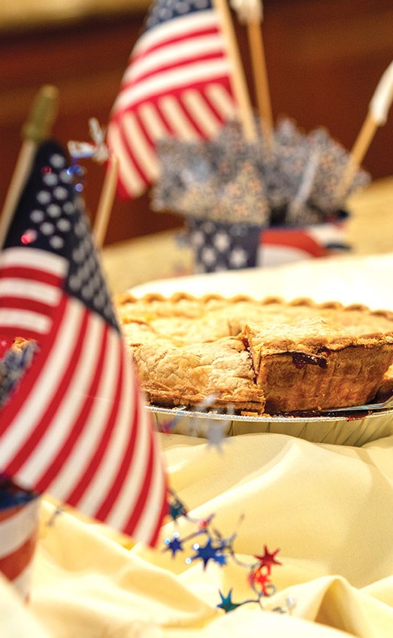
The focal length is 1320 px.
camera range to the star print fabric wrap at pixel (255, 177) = 102 cm
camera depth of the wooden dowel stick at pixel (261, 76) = 119 cm
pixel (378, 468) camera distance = 65 cm
